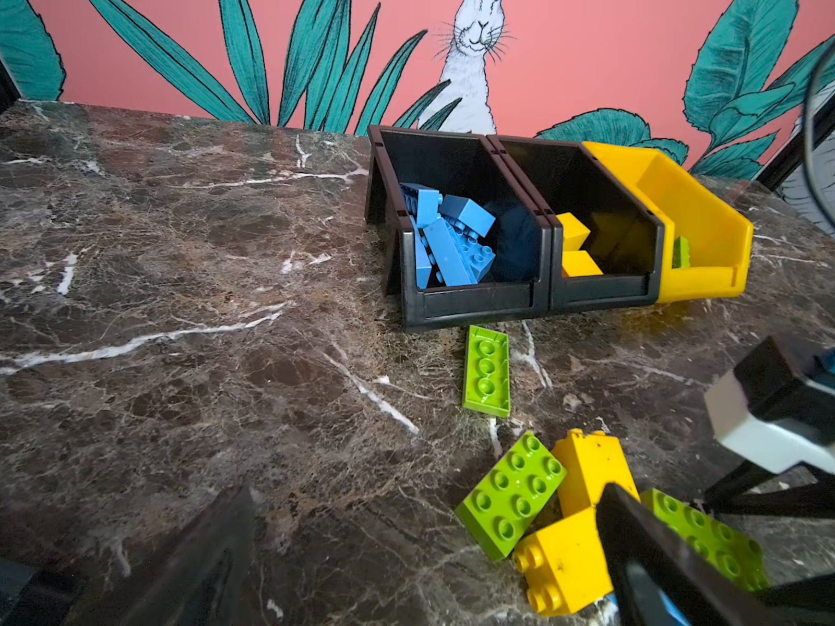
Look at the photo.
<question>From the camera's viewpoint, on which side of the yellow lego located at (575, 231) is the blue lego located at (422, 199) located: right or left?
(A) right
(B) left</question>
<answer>B</answer>
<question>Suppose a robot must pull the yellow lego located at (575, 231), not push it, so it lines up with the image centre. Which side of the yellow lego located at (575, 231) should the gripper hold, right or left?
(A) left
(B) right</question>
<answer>A</answer>
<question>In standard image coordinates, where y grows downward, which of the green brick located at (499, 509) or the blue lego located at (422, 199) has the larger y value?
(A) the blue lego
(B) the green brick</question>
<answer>B</answer>
